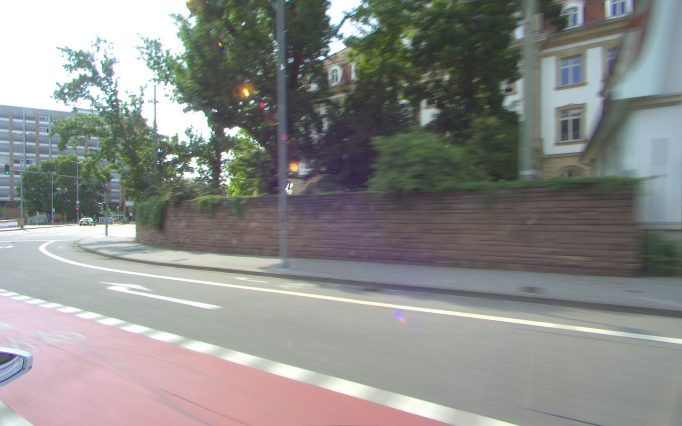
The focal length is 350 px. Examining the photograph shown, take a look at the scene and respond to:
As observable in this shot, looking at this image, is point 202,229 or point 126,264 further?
point 202,229

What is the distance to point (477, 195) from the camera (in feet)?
33.5

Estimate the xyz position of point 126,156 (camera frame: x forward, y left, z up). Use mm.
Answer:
(29219, 17993, 5098)

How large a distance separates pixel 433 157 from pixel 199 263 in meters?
8.84

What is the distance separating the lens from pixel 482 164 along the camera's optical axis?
14.3m

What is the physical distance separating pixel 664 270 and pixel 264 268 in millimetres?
10632

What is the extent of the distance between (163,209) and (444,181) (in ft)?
48.8

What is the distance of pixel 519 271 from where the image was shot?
9661 mm

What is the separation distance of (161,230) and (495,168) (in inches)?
660

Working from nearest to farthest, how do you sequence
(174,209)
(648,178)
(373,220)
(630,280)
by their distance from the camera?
1. (630,280)
2. (648,178)
3. (373,220)
4. (174,209)

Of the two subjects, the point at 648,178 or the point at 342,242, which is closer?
the point at 648,178

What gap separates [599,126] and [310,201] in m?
10.3

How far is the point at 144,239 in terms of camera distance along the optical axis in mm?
21618

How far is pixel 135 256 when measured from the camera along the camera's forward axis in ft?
49.6

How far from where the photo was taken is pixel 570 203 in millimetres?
9050

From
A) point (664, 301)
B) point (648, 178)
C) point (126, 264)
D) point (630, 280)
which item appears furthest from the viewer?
point (126, 264)

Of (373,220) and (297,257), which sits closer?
(373,220)

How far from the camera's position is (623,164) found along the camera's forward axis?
11067 millimetres

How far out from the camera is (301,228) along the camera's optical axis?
44.3 ft

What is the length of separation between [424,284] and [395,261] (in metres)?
3.23

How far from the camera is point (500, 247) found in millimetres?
9923

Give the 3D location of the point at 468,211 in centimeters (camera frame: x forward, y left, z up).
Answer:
(1034, -377, 24)

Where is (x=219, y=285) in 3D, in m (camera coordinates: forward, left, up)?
(8.71, 3.04, -1.58)
